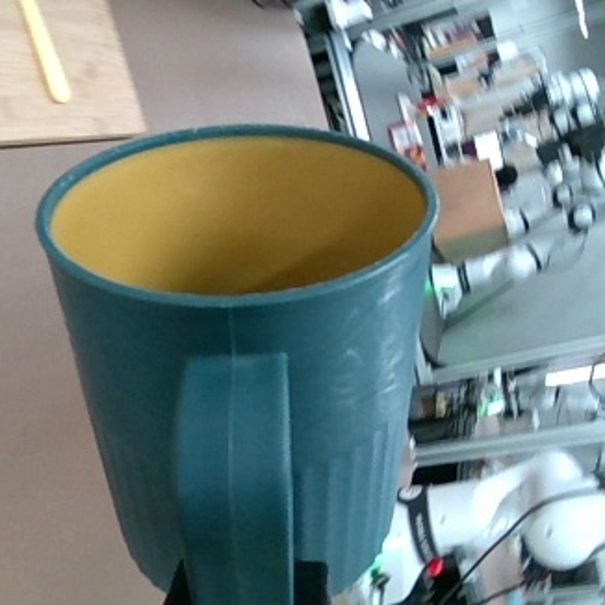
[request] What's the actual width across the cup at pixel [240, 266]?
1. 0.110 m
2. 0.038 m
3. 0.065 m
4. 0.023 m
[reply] 3
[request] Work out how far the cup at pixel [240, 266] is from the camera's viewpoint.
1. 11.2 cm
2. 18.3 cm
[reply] 2
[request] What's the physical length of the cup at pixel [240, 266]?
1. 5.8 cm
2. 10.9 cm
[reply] 2
